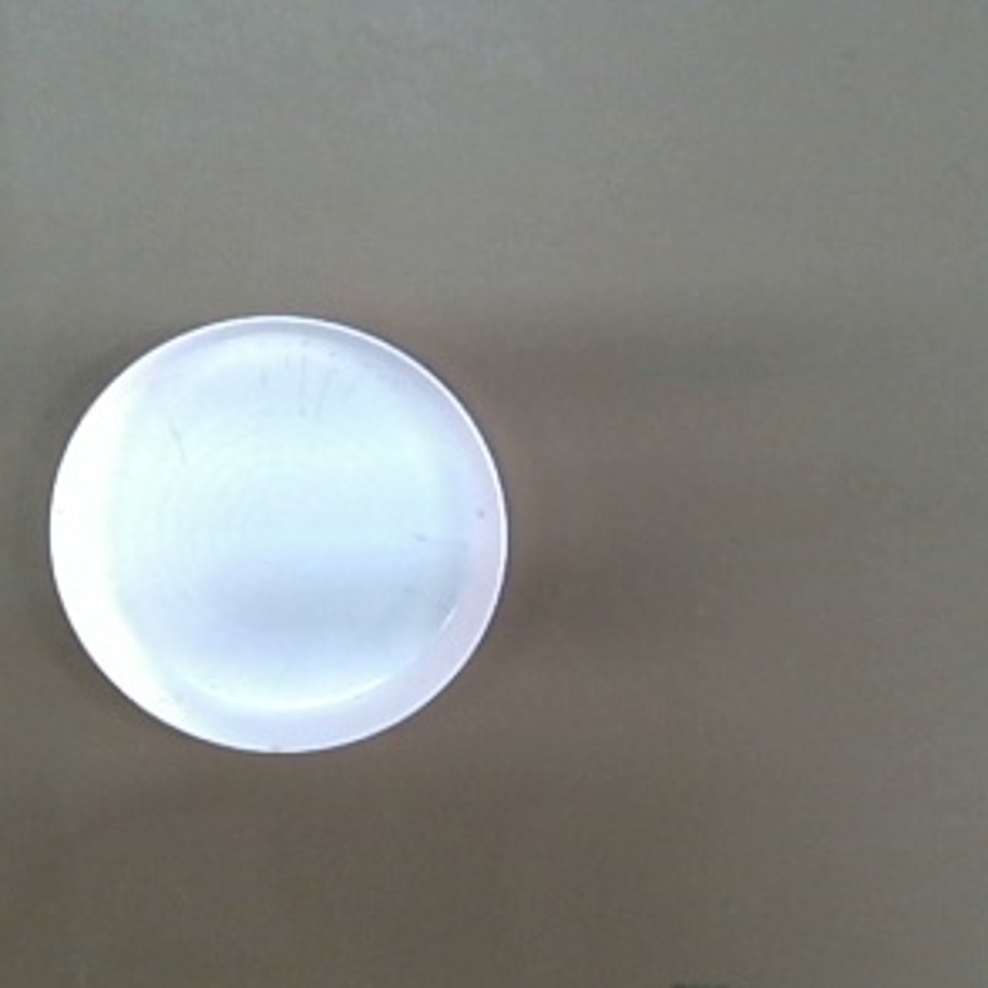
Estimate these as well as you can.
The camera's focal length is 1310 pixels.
Operator: What does the pink plate measure across (cm)?
Robot: 18.6
Operator: At what distance from the camera does the pink plate appear (cm)?
Robot: 54.5
